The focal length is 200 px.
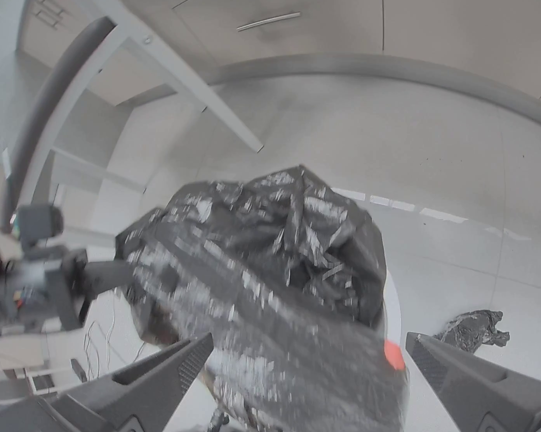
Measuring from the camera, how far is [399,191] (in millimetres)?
360

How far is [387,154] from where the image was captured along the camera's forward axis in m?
0.385

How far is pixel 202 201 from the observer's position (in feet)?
0.589

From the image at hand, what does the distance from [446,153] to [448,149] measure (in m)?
0.013

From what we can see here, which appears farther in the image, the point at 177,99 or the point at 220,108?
the point at 177,99

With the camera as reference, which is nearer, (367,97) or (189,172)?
(367,97)

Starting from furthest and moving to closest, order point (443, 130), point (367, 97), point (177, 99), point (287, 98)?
point (177, 99)
point (287, 98)
point (367, 97)
point (443, 130)

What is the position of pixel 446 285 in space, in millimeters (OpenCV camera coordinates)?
(334, 129, 280)

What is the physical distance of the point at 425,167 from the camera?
1.131ft

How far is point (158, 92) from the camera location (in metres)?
0.826

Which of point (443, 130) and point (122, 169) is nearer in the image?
point (443, 130)

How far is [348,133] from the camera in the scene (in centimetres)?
43.4

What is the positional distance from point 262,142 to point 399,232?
1.316ft

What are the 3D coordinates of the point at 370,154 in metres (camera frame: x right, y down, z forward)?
(0.216, -0.141, 0.402)

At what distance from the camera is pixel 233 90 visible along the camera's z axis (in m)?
0.643

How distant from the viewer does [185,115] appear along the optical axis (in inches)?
28.31

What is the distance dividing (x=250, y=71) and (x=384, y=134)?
479mm

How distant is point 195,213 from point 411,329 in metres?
0.416

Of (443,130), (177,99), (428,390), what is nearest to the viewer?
(428,390)

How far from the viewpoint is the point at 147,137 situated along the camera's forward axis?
81.4 cm

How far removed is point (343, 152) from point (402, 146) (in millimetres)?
136

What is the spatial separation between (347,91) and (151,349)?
0.997 metres

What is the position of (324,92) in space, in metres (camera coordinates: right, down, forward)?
(0.134, -0.337, 0.490)
